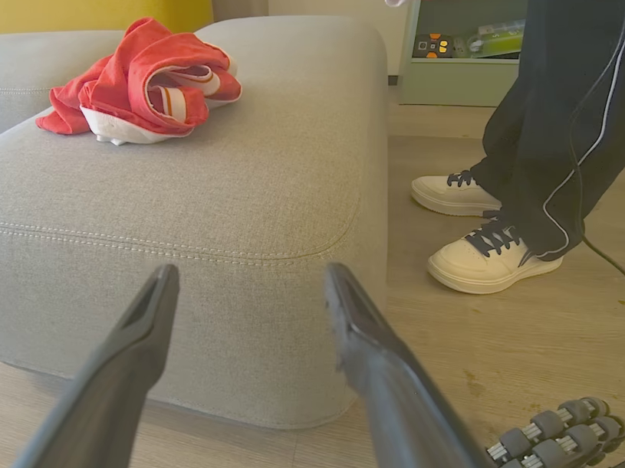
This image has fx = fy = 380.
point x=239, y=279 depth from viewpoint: 30.4 centimetres
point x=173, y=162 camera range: 36.3 centimetres
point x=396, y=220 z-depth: 91.4 centimetres
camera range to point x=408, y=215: 94.6 centimetres
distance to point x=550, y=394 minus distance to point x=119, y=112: 22.1 centimetres
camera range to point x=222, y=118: 43.4 centimetres
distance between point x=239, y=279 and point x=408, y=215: 70.8 centimetres
